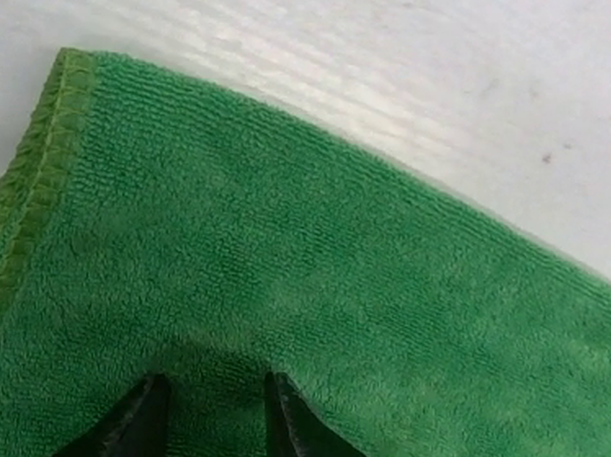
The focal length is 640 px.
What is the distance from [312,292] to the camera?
150 millimetres

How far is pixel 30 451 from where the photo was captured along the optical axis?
0.14 m

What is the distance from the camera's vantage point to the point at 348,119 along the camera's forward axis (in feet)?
0.47

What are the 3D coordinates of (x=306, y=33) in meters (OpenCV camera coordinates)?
(0.000, -0.040, 0.135)

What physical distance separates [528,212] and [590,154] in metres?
0.02

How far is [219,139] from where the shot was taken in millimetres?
133

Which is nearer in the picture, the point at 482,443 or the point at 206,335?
the point at 206,335

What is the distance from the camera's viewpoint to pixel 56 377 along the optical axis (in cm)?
13.3

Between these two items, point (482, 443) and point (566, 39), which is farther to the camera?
point (482, 443)

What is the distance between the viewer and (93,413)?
5.46 inches

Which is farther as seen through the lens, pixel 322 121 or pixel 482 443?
pixel 482 443

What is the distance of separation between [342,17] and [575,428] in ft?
0.45

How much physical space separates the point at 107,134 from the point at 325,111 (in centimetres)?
4.7

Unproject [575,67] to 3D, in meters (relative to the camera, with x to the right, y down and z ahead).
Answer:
(0.063, -0.038, 0.159)

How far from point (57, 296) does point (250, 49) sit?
0.212ft

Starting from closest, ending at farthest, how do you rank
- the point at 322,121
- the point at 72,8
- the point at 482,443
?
the point at 72,8 → the point at 322,121 → the point at 482,443

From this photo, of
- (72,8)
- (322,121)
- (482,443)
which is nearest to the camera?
(72,8)

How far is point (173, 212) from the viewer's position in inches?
5.26

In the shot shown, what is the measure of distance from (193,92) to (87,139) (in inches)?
0.90

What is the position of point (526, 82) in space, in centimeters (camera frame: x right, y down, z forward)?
(5.1, -3.4, 15.5)

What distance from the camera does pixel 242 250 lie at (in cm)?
14.1

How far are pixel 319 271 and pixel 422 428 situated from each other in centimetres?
5.7

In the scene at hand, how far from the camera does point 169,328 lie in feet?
0.46
